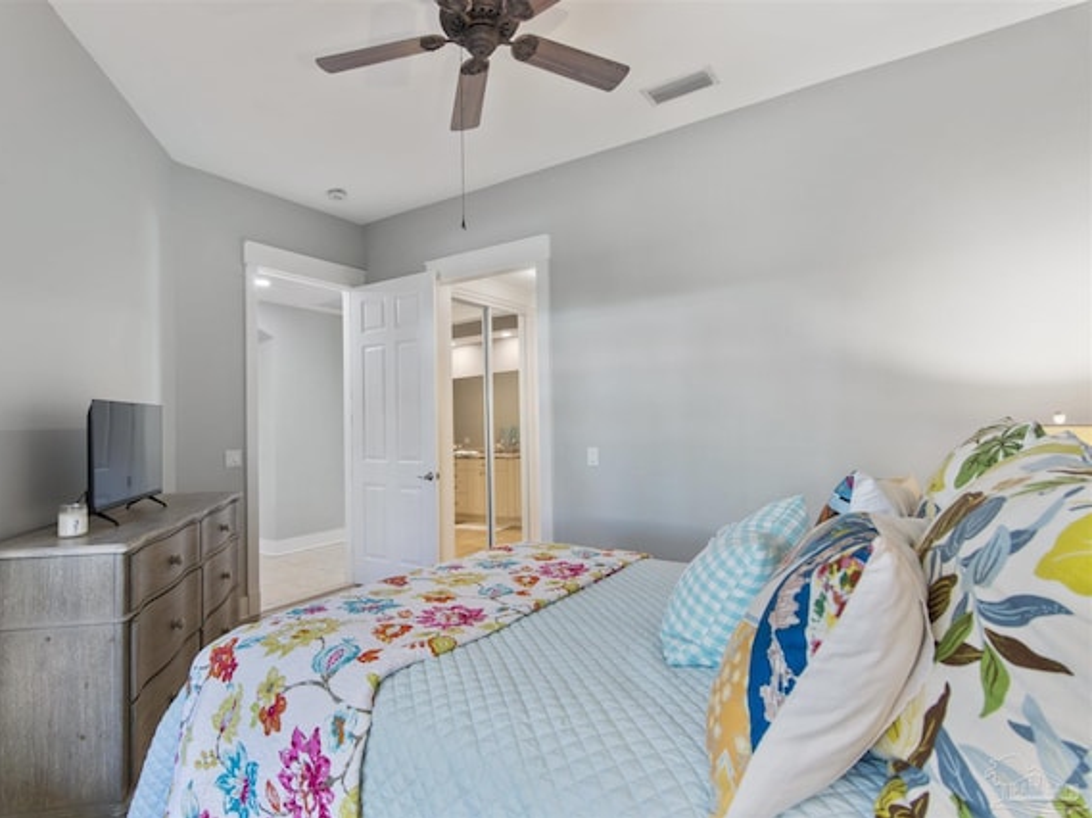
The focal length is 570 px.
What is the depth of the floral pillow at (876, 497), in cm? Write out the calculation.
Edges: (823, 507), (921, 501)
Physical size ~ 24.6 cm
Size in pixels = sqrt((921 - 823)**2 + (507 - 501)**2) = 98 px
Distance = focal length * physical size / size in pixels = 570 * 24.6 / 98 = 143.1 cm
